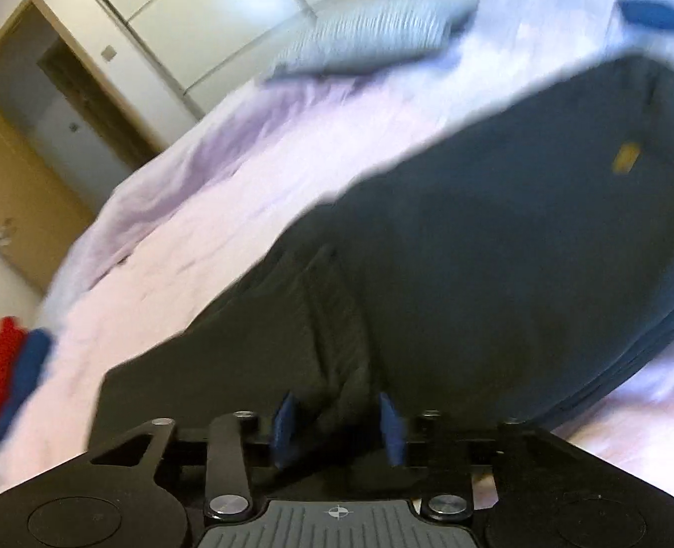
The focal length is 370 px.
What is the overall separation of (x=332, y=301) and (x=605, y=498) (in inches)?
6.98

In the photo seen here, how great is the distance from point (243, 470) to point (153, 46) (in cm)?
218.1

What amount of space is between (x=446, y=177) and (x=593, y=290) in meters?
0.126

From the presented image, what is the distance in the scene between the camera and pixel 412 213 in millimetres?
232

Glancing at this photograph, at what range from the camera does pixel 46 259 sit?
5.009 feet

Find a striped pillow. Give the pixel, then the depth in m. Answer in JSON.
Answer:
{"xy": [369, 37], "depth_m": 0.562}

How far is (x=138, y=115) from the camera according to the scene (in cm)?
171.5

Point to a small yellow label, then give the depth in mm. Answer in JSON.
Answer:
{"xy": [626, 158], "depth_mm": 172}

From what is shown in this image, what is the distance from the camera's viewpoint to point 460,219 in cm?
21.1

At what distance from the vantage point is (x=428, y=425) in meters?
0.090

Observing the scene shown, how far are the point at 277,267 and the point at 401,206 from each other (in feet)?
0.303

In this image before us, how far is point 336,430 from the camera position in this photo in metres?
0.146

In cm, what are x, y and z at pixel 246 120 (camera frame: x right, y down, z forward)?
(-17.9, -30.7, 68.4)

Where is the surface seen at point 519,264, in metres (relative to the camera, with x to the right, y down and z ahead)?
(0.093, -0.007, 0.176)

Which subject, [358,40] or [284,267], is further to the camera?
[358,40]

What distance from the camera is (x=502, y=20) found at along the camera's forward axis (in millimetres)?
564

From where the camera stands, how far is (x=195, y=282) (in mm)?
449

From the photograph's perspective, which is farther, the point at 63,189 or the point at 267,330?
the point at 63,189

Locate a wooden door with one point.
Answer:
(5,182)

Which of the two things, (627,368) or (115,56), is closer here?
(627,368)
